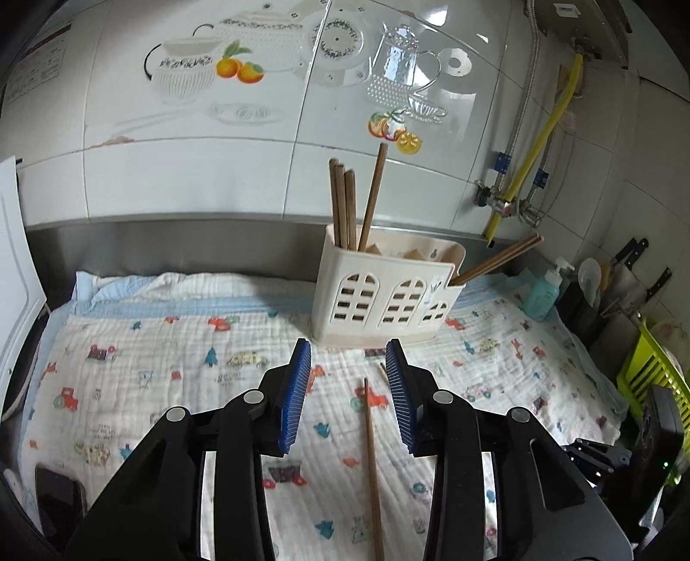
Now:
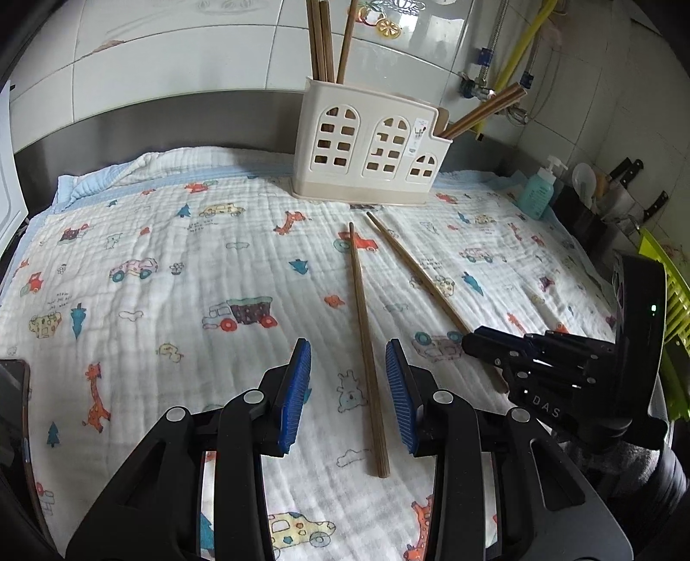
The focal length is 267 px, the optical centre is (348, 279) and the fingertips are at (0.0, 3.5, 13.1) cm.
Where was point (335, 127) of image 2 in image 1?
[355, 290]
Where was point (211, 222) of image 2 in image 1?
[239, 376]
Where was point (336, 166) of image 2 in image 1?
[354, 321]
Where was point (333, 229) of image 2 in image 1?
[350, 386]
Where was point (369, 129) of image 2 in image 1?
[387, 291]
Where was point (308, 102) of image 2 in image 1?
[329, 263]
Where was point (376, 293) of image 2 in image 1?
[384, 451]
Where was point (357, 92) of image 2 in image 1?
[377, 259]
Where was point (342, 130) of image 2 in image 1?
[361, 293]
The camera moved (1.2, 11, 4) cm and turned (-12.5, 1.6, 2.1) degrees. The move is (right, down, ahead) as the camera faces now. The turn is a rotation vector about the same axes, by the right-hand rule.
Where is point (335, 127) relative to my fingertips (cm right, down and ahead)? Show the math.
Same point in image 1: (355, 290)
Lens distortion: too large to triangulate
Depth ≈ 25.0 cm
Right of the camera ≈ -1.3 cm
Down from the camera ≈ -16.2 cm
From the fingertips = (right, down, depth) - fingertips = (-1.3, -16.2, 25.0) - (0.0, 3.5, 13.1) = (-1.3, -19.7, 11.9) cm
Between the fingers? no
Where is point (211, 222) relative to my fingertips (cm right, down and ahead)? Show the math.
Same point in image 1: (239, 376)
Lens distortion: too large to triangulate
Depth ≈ 24.1 cm
Right of the camera ≈ -13.9 cm
Down from the camera ≈ -5.8 cm
From the fingertips = (right, down, depth) - fingertips = (-13.9, -5.8, 24.1) - (0.0, 3.5, 13.1) = (-13.9, -9.3, 11.0) cm
Between the fingers? no
